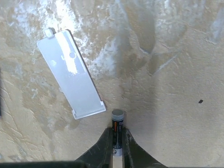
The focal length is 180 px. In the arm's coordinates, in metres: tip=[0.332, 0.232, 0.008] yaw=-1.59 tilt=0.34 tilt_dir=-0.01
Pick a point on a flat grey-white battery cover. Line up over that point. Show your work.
Flat grey-white battery cover: at (71, 74)
Spot straight below the gripper: (117, 132)
Error right in the picture ≈ -0.033 m
Error up in the picture ≈ 0.050 m
Picture right, in the arm's axes = (cos(yaw), sin(yaw)) = (cos(-1.59), sin(-1.59)) = (-0.019, -1.000)
Picture up, in the arm's axes = (-sin(yaw), cos(yaw)) = (1.000, -0.019)
Move = error right × picture right + error up × picture up = -0.033 × (-0.019, -1.000) + 0.050 × (1.000, -0.019) = (0.051, 0.032) m
New position = tip + move = (0.332, 0.232) + (0.051, 0.032) = (0.383, 0.264) m
Distance to move = √(0.051² + 0.032²) = 0.060 m
Lined up before moving (within 0.02 m)? 0.060 ≥ 0.02, so no
